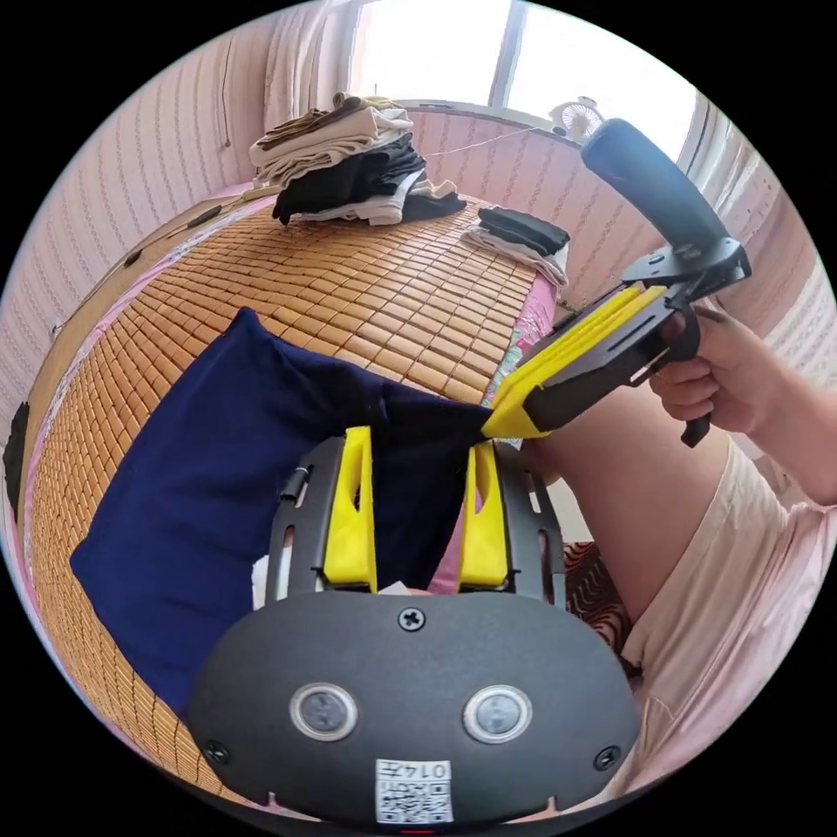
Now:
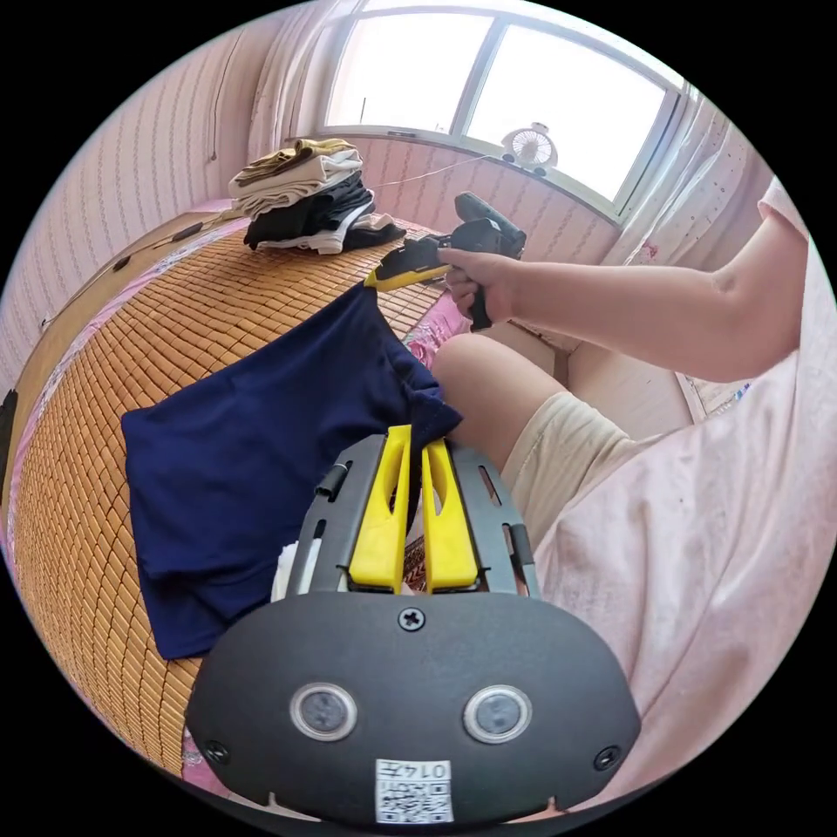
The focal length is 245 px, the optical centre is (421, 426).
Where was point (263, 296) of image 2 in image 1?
[306, 276]
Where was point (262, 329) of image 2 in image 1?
[310, 320]
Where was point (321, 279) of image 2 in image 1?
[380, 254]
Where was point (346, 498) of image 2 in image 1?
moved
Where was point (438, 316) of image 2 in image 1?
[537, 305]
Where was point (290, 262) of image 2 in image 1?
[335, 235]
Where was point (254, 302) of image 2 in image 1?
[293, 284]
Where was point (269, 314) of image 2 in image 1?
[318, 299]
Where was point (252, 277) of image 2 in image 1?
[287, 254]
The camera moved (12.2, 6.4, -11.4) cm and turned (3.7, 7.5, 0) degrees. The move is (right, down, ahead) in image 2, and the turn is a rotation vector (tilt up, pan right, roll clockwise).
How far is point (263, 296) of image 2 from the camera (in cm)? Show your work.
Match in image 1: (306, 276)
Lens distortion: too large to triangulate
Estimated depth: about 45.3 cm
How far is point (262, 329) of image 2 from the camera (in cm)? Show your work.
Match in image 1: (310, 320)
Lens distortion: too large to triangulate
Estimated depth: about 40.6 cm
